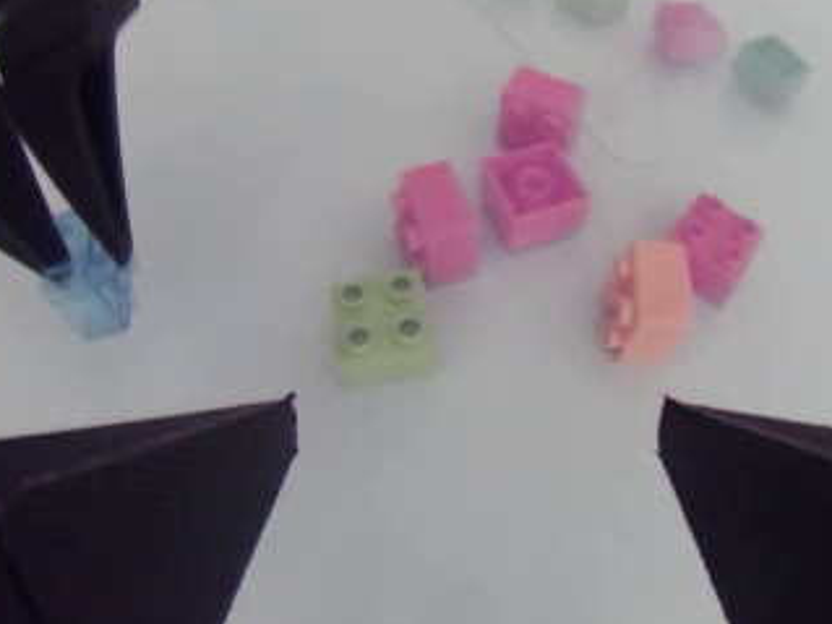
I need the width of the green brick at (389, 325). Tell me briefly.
Looks like 29 mm.
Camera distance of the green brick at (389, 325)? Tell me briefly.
Estimated at 186 mm.
